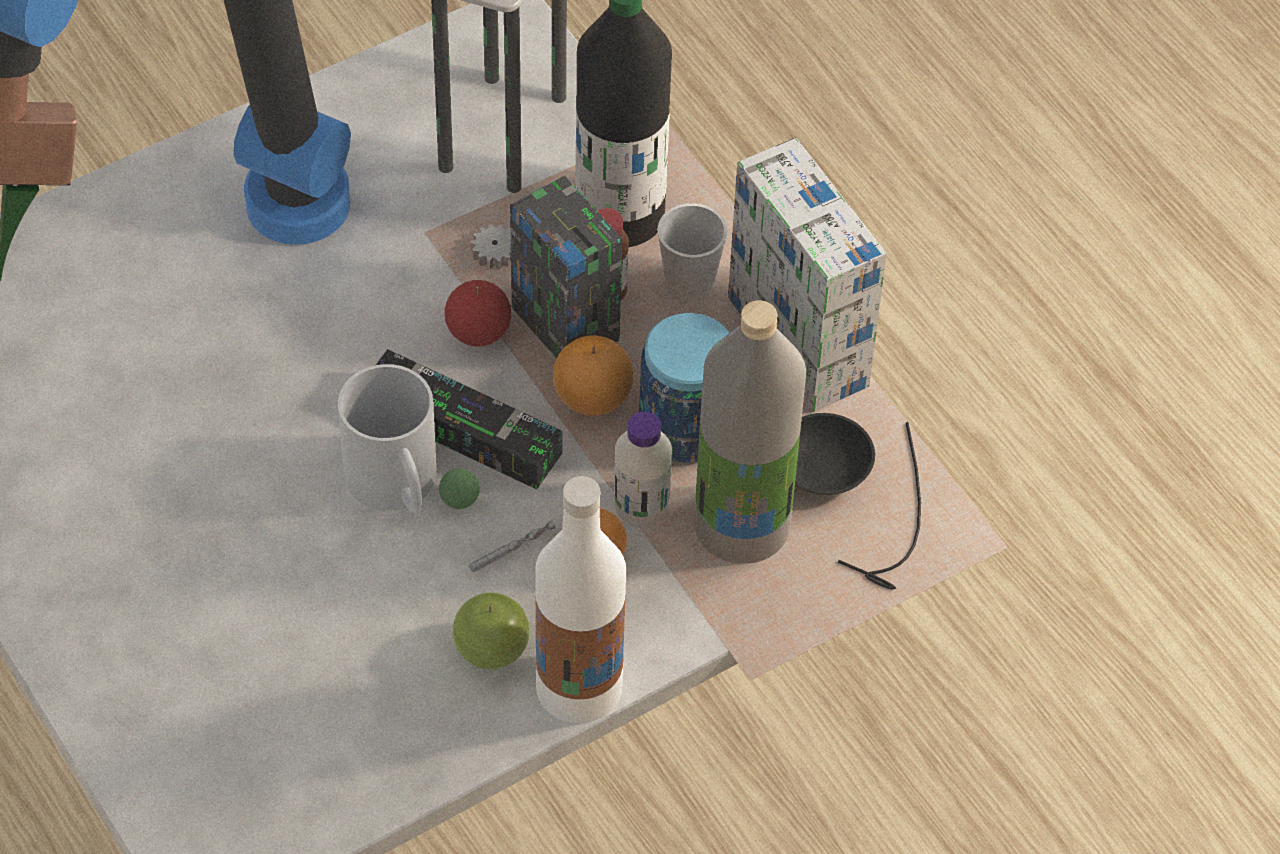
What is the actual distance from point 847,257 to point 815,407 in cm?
19.6

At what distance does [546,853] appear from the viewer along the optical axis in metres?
3.55

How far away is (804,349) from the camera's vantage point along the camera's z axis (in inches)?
119.73

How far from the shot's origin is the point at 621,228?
3086 mm

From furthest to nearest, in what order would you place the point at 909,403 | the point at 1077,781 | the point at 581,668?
the point at 909,403 > the point at 1077,781 > the point at 581,668

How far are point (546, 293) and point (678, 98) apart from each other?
3.856 feet

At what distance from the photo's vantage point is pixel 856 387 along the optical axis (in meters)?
3.09

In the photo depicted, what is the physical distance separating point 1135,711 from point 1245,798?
156mm

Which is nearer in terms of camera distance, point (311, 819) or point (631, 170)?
point (311, 819)

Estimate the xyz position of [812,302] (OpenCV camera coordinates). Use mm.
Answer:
(156, -112, 2977)

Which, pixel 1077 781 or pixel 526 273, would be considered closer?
pixel 526 273

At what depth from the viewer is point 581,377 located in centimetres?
302.9

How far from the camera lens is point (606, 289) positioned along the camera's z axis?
305.3 centimetres

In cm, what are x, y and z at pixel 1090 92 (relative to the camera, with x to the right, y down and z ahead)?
(57.5, -42.7, 420.9)

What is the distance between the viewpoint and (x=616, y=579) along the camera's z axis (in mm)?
2740

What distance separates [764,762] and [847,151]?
0.89m

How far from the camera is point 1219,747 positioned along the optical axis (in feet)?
11.96
